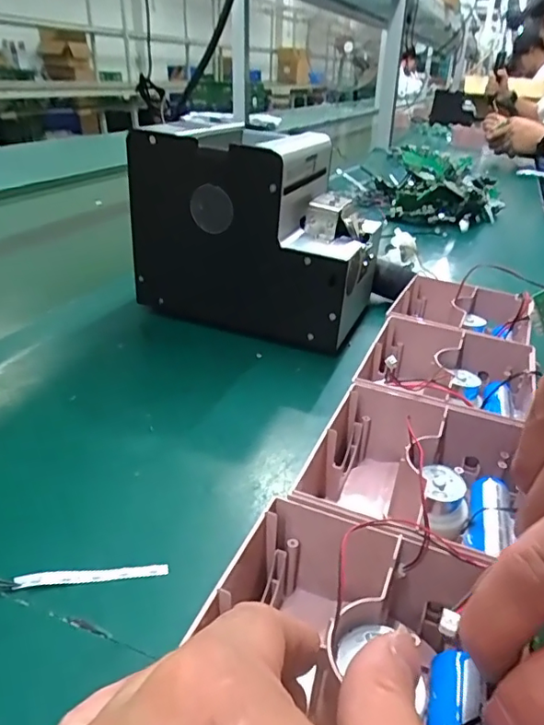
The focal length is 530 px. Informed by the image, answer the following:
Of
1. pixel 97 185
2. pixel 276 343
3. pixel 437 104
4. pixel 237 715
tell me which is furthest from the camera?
pixel 437 104

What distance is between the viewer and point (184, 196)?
40.7cm

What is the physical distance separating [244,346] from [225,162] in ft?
0.446

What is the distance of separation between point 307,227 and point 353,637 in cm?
32.8

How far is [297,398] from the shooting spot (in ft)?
1.215

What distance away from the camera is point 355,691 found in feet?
0.424

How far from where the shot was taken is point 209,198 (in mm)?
400

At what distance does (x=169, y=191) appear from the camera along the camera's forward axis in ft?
1.322

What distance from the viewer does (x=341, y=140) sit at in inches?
102.13

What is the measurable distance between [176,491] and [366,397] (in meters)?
0.115

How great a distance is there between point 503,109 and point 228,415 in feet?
7.967

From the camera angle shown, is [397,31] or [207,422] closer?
[207,422]

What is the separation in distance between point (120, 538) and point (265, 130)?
6.179ft

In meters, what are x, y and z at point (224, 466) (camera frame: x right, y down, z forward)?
(-0.027, 0.060, 0.305)

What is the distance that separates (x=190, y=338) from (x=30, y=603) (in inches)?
9.82

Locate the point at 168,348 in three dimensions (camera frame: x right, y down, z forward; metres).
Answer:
(-0.080, -0.011, 0.420)

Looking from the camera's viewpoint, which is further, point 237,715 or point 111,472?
point 111,472

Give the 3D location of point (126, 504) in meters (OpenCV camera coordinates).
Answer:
(-0.075, 0.073, 0.274)

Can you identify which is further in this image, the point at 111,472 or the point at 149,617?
the point at 111,472

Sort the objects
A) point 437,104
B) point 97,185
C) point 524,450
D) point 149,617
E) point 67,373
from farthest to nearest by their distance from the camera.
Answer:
point 437,104
point 97,185
point 67,373
point 149,617
point 524,450

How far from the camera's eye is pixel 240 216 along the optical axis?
40.7 centimetres

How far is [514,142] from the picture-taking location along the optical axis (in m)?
1.396

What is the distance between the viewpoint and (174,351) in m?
0.416
